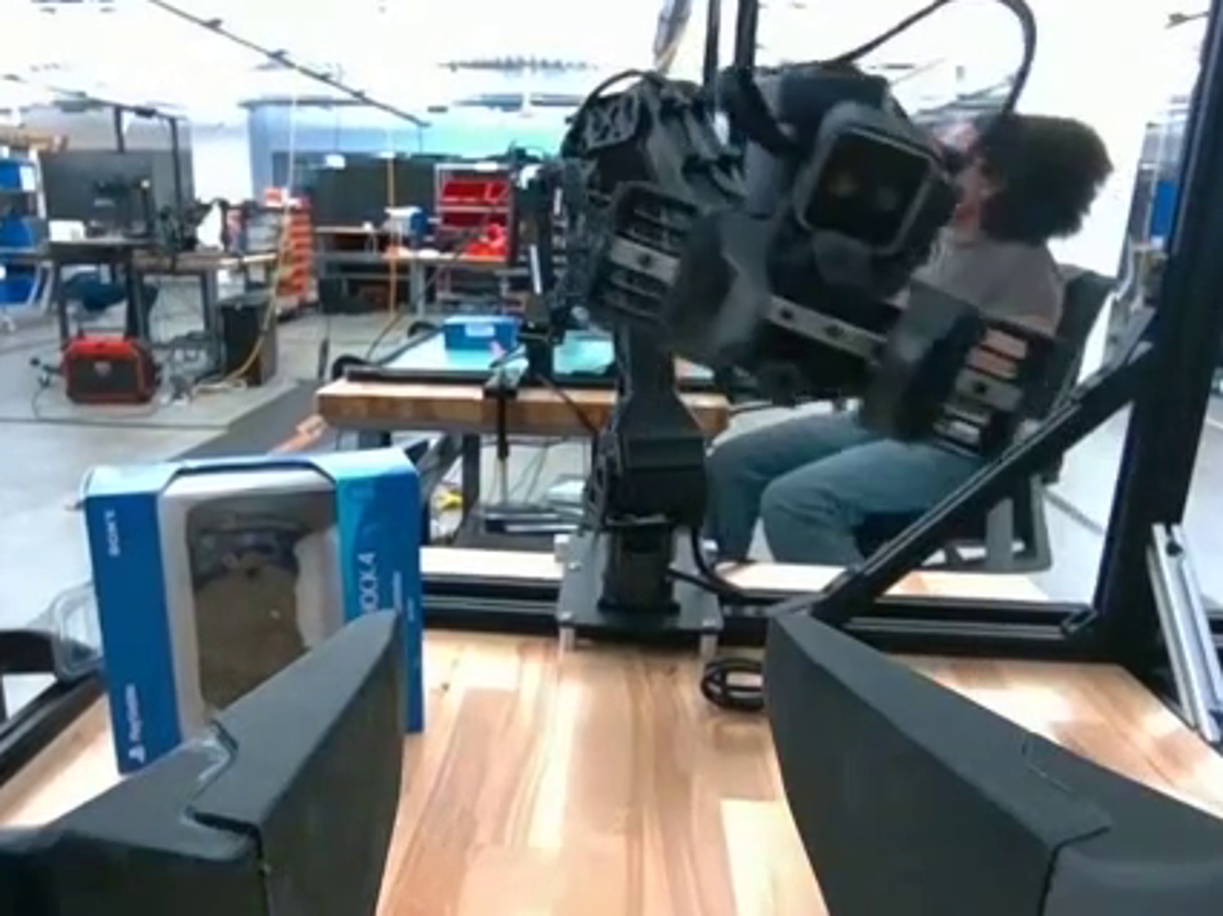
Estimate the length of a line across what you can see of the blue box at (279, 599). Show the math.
Real size ≈ 17.4 cm
Edge pixels: (100, 621), (419, 583)
Apparent size = √((419 - 100)² + (621 - 583)²) = 321 px
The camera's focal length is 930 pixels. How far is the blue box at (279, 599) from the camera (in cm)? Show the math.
Distance from the camera = focal length · real size / apparent size = 930 · 17.4 / 321 = 50.4 cm
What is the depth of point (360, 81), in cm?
469.8
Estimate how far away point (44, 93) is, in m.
4.75
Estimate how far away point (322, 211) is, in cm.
483.7
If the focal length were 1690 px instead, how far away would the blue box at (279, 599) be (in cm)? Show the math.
Distance from the camera = focal length · real size / apparent size = 1690 · 17.4 / 321 = 91.6 cm
